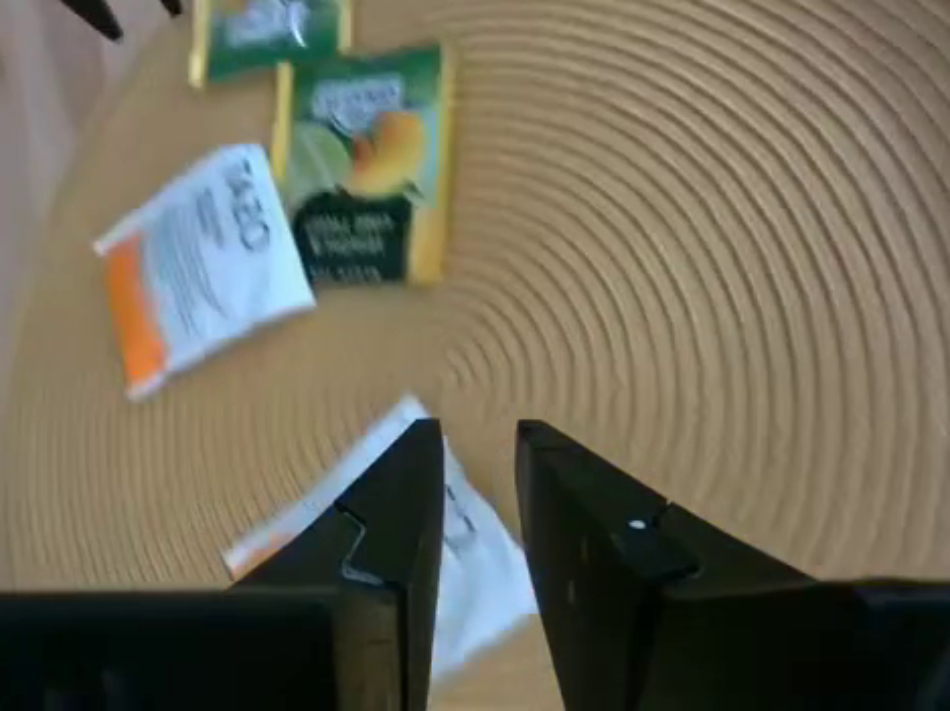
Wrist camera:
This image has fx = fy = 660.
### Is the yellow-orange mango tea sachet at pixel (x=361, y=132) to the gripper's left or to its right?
Left

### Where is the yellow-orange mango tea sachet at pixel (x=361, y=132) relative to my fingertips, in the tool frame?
Left by 3.2 cm; up by 4.5 cm; forward by 12.8 cm

